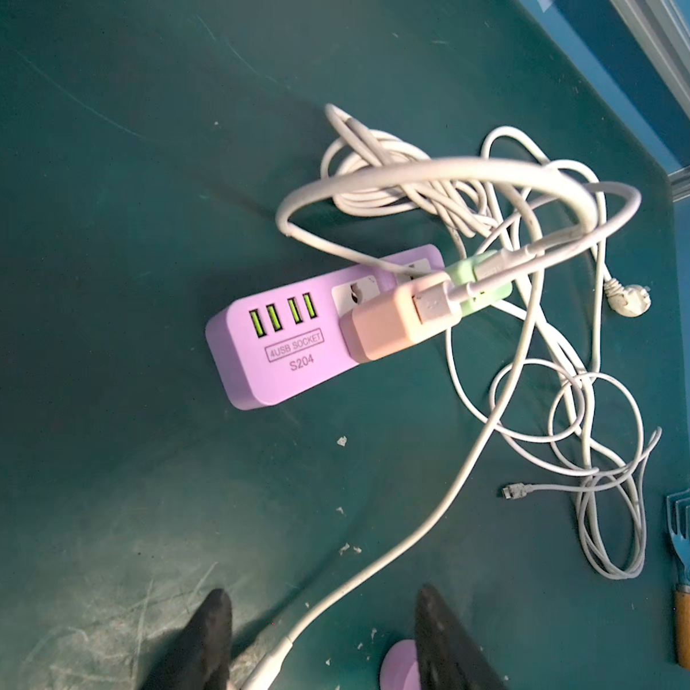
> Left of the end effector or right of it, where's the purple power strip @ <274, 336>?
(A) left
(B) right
(A) left
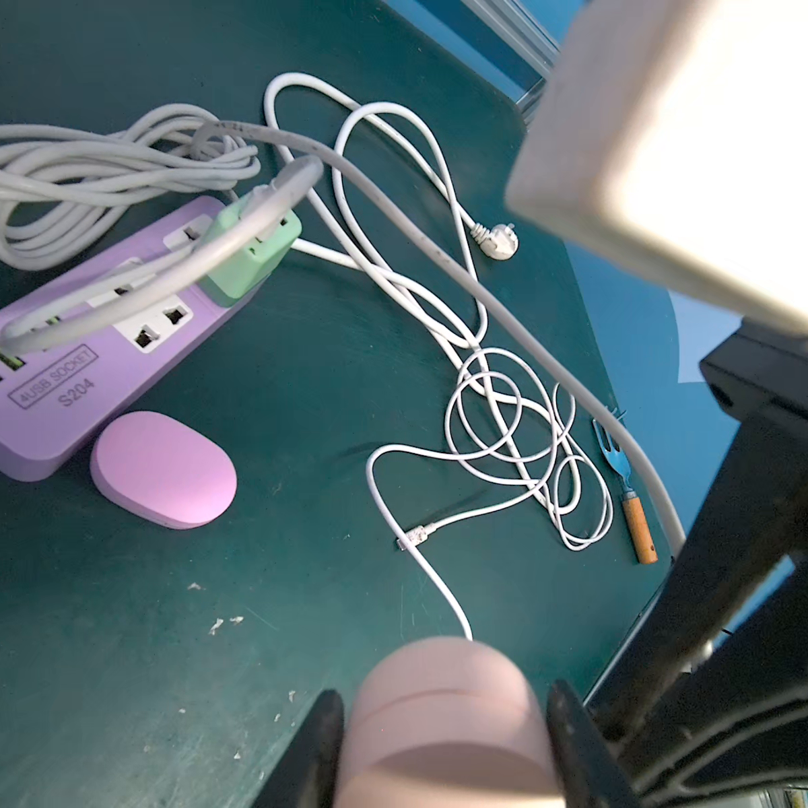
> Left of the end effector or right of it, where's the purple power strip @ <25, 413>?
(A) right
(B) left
(B) left
